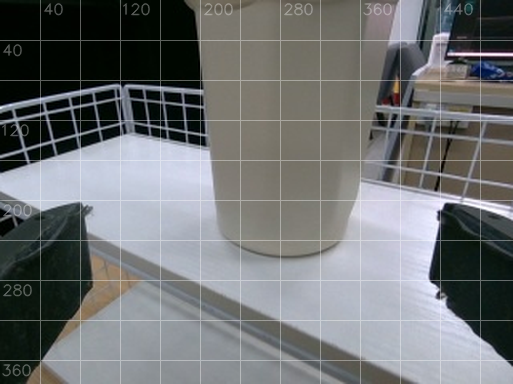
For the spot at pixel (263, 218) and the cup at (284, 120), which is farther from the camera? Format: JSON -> {"result": "spot at pixel (263, 218)"}
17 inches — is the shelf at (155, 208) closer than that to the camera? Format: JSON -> {"result": true}
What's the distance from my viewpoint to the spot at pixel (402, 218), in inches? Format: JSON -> {"result_in": 7.9}
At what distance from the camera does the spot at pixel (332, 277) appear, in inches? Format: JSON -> {"result_in": 6.0}
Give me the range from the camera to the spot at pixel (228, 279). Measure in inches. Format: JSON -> {"result_in": 5.9}
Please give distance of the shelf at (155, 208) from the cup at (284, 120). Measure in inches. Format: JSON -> {"result_in": 4.4}
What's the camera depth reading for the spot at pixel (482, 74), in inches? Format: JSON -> {"result_in": 53.0}
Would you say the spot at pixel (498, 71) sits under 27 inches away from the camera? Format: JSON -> {"result": false}
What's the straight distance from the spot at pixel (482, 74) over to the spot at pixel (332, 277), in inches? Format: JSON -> {"result_in": 59.6}
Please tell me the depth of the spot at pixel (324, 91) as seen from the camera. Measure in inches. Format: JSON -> {"result_in": 5.1}
